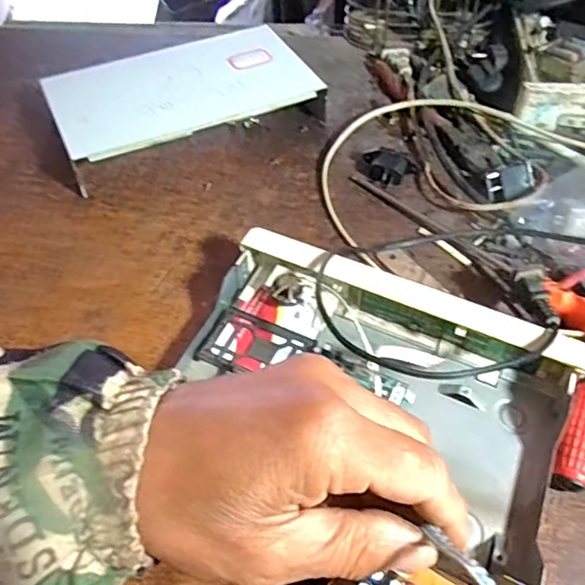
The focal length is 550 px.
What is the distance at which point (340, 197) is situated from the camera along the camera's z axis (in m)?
0.451

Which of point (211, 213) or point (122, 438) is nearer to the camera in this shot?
point (122, 438)

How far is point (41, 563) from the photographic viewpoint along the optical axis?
16.9cm

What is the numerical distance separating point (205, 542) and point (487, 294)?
0.281 metres

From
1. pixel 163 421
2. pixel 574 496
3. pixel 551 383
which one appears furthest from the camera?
pixel 551 383

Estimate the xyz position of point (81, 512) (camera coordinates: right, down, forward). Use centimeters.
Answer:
(-7.0, 7.3, 18.1)

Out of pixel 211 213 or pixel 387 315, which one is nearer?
pixel 387 315

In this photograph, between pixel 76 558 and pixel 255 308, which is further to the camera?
pixel 255 308

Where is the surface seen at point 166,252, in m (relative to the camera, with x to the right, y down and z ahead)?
(-0.096, -0.030, 0.417)

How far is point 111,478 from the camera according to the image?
0.597ft

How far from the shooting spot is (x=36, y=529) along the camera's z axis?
0.171m

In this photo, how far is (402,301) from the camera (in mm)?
361

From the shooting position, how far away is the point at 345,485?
17.8cm

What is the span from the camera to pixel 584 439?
29.6cm

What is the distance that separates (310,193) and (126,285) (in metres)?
0.165

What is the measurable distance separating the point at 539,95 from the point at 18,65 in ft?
1.624

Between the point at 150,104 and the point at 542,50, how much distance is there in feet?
1.146

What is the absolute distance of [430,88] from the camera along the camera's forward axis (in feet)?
1.684

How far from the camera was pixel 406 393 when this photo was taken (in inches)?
13.23

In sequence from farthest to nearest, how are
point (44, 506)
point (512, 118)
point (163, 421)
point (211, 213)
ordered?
1. point (512, 118)
2. point (211, 213)
3. point (163, 421)
4. point (44, 506)

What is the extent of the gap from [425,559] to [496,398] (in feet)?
0.530

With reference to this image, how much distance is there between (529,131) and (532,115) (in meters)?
0.019

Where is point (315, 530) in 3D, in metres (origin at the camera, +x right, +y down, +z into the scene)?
(0.008, 0.081, 0.188)
